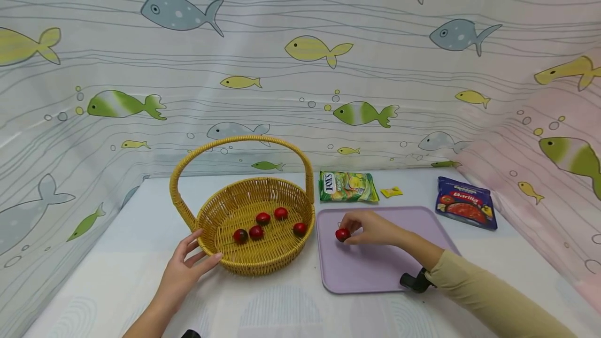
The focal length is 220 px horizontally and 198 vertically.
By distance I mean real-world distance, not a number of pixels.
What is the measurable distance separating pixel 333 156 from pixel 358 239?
0.976ft

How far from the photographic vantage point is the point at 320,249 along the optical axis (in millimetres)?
488

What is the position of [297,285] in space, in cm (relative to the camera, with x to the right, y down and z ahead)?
(-1.4, 25.5, 43.3)

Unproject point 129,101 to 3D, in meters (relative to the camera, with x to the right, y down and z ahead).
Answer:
(-0.412, -0.178, 0.517)

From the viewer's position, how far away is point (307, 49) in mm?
485

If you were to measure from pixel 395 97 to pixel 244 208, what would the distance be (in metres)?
0.502

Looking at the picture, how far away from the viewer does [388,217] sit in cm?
56.4

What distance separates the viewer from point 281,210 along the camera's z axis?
54.4 centimetres

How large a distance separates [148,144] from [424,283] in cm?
71.7

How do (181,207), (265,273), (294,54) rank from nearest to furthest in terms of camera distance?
(181,207) < (265,273) < (294,54)

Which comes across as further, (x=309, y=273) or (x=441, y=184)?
(x=441, y=184)

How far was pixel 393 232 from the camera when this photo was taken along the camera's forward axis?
1.323 ft

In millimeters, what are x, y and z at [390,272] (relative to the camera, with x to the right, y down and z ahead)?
(173, 231, 443)

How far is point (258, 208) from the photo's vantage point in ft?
1.890

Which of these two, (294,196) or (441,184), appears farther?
(441,184)

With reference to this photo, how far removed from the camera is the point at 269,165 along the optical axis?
0.677 metres

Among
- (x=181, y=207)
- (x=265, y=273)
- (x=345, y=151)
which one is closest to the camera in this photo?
(x=181, y=207)

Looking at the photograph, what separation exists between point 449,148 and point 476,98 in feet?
0.562

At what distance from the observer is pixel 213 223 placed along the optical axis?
52.1 centimetres

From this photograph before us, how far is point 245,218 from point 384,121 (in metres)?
0.465

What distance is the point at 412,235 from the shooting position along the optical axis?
0.392m

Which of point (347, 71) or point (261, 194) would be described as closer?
point (347, 71)

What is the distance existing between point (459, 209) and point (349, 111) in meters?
0.398
